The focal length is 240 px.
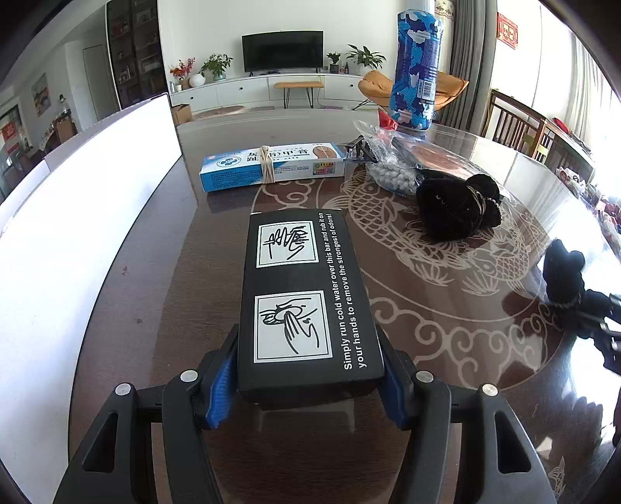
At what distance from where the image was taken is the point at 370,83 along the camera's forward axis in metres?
1.545

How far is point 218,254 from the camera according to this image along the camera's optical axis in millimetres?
175

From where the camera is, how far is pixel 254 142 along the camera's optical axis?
315 millimetres

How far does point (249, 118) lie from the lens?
0.413 metres

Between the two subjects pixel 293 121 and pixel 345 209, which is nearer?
pixel 345 209

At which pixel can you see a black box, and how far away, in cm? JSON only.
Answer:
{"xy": [306, 294], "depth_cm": 10.9}

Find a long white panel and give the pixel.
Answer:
(77, 217)

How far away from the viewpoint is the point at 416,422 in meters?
0.061

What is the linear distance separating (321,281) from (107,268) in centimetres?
19.6

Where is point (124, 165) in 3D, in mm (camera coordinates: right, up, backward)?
(-188, 107, -177)

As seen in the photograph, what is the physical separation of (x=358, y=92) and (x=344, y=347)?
9.463ft

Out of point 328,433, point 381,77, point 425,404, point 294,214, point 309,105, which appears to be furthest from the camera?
point 309,105

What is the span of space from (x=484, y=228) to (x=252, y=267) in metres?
0.231

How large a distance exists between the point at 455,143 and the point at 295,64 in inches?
105.65

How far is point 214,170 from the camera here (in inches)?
8.19

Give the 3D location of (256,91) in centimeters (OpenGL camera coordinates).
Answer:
(-56.7, 204.9, -215.8)

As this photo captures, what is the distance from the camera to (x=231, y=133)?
352 millimetres

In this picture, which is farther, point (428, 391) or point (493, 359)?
point (493, 359)

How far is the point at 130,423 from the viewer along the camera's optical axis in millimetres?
49

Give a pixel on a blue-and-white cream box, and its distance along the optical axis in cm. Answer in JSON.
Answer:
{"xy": [271, 164], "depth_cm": 21.7}
